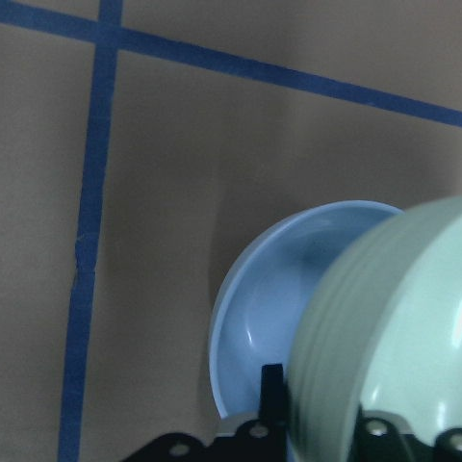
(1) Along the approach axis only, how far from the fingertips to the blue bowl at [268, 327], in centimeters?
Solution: 8.4 centimeters.
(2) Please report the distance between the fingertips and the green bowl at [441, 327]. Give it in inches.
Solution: 3.6 inches.
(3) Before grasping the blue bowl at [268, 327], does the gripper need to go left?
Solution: Yes.
